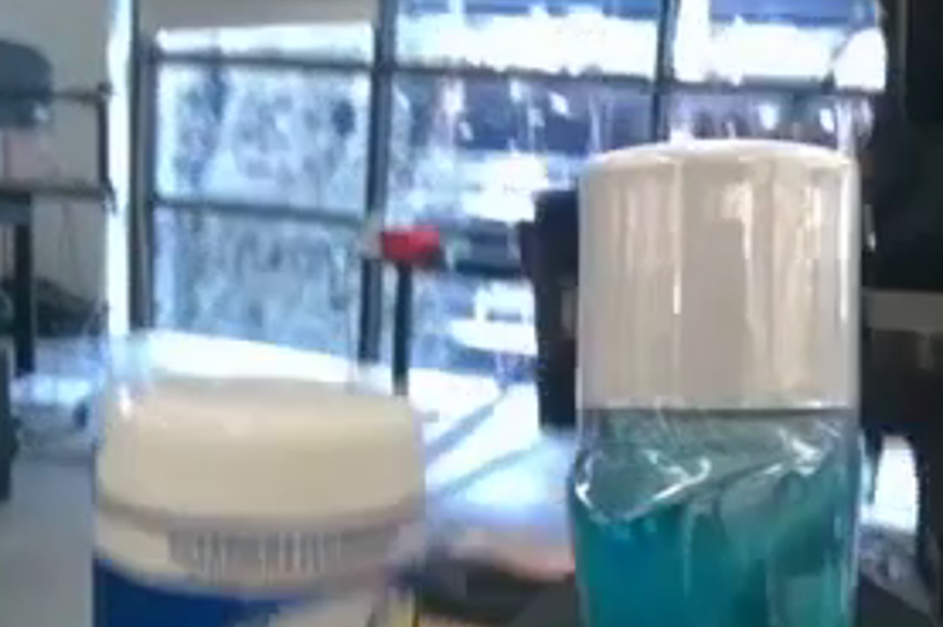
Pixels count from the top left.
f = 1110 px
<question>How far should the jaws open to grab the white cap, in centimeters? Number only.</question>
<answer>2.2</answer>
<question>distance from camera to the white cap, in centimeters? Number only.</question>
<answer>8.3</answer>
